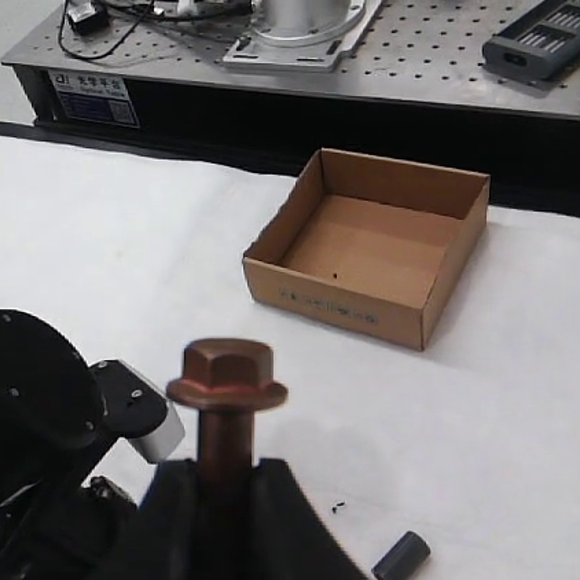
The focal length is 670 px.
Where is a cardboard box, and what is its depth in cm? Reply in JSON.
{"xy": [366, 250], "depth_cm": 57.7}
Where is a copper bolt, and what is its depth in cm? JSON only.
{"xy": [228, 384], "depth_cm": 10.5}
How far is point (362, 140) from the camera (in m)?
0.671
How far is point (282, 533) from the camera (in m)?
0.089
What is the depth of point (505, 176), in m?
0.621
